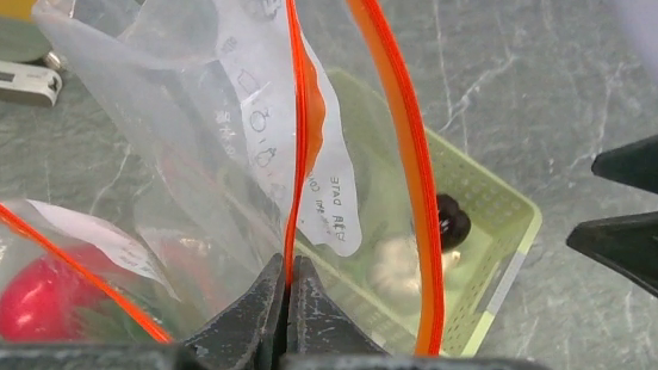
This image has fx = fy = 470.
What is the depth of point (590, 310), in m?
0.559
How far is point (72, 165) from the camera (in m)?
0.512
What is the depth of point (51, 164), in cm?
50.8
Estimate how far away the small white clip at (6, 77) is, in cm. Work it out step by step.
True size ≈ 4.3 cm
Opposite edges: (4, 100), (9, 62)
Size in pixels = sqrt((9 - 4)^2 + (100 - 62)^2) = 38 px
Distance = focal length * true size / size in pixels = 470 * 4.3 / 38 = 53.2 cm
